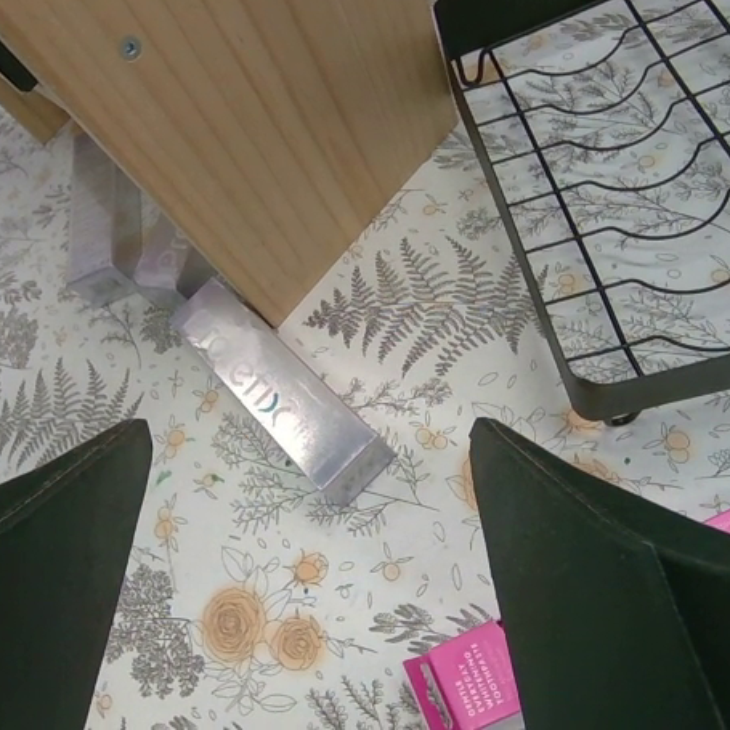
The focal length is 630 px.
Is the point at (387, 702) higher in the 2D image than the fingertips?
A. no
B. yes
A
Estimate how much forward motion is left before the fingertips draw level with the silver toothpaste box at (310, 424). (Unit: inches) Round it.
4 in.
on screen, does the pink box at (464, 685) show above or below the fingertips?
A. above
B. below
B
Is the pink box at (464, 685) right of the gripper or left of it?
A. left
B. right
B
